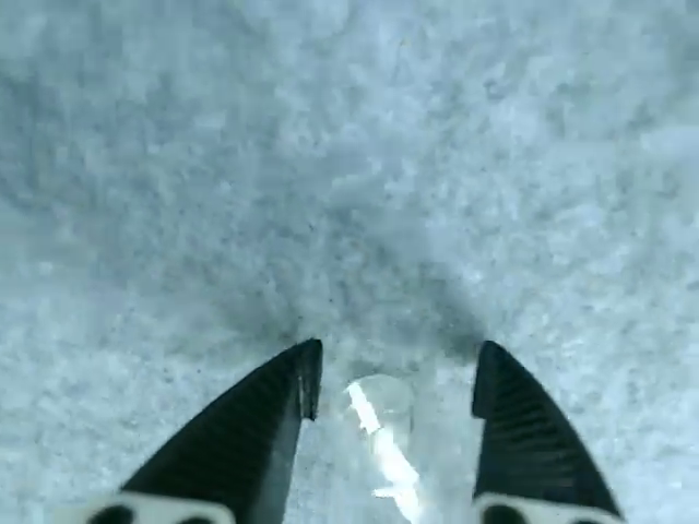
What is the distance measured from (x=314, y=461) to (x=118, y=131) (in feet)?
0.330

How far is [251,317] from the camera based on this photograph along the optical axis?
0.394ft

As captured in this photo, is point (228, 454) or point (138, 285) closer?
point (228, 454)

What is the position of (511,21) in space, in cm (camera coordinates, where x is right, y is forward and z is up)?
(2.8, 9.3, 4.5)

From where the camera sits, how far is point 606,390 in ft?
0.444

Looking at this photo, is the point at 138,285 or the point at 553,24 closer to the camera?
the point at 553,24

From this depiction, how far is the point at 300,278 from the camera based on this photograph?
116 millimetres

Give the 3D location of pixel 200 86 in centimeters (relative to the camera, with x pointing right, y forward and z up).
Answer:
(-3.1, 9.6, 3.4)

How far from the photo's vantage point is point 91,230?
0.109 metres

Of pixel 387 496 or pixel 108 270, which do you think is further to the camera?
pixel 387 496

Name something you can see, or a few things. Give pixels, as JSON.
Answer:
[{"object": "clear bottle", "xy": [382, 420]}]

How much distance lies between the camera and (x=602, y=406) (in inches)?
5.44

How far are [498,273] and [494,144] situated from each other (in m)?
0.031

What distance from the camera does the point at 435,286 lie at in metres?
0.118

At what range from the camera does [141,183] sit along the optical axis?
0.104m

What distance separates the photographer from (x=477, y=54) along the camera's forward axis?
0.313 feet

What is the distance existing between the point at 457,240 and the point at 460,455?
6.9 centimetres
